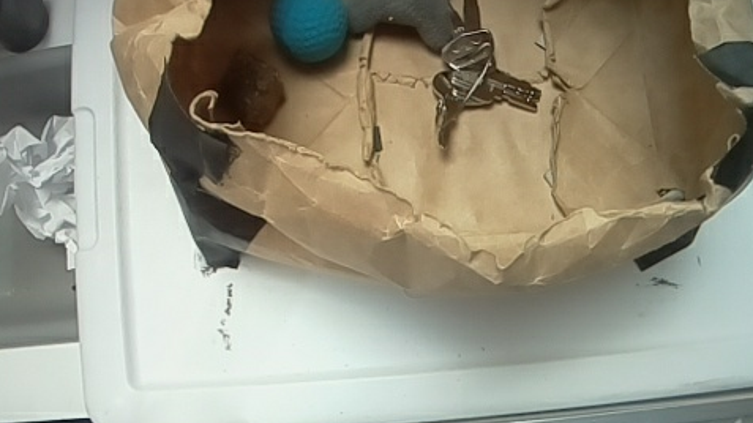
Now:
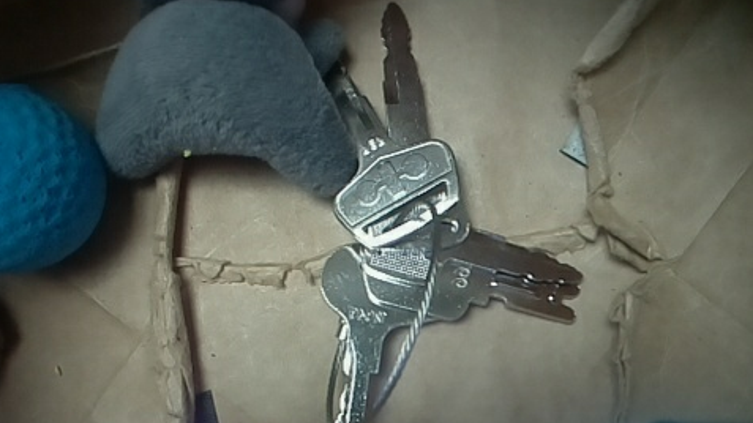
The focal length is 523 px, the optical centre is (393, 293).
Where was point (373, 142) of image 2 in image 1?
[459, 28]
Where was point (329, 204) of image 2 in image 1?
[436, 54]
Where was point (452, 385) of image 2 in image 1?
[484, 133]
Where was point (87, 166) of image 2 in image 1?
[347, 19]
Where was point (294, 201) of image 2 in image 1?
[420, 53]
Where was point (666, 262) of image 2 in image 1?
[576, 89]
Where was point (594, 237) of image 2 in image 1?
[547, 76]
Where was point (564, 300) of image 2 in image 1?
[533, 100]
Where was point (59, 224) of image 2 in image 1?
[336, 38]
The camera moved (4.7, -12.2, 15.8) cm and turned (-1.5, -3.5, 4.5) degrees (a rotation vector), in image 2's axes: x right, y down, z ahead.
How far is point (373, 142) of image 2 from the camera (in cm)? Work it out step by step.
Same point in image 1: (459, 28)
Lens distortion: small
Without the rotation = (459, 28) rotated by (1.5, 3.5, -4.5) degrees = (471, 2)
Disparity in y = 2 - 142 = -140 px
Pixels from centre = 2 - 293 = -291 px
Depth = (focal length · move down - pixels from centre · move ahead) / disparity = (523 · (-12.2) - (-291) · 15.8) / (-140) = (-6380.6 - (-4597.8)) / (-140) = -1782.8 / (-140) = 12.7 cm
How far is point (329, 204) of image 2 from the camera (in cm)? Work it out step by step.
Same point in image 1: (436, 54)
Lens distortion: small
Without the rotation = (436, 54) rotated by (1.5, 3.5, -4.5) degrees = (449, 32)
Disparity in y = 32 - 204 = -172 px
Pixels from centre = 32 - 293 = -261 px
Depth = (focal length · move down - pixels from centre · move ahead) / disparity = (523 · (-12.2) - (-261) · 15.8) / (-172) = (-6380.6 - (-4123.8)) / (-172) = -2256.8 / (-172) = 13.1 cm
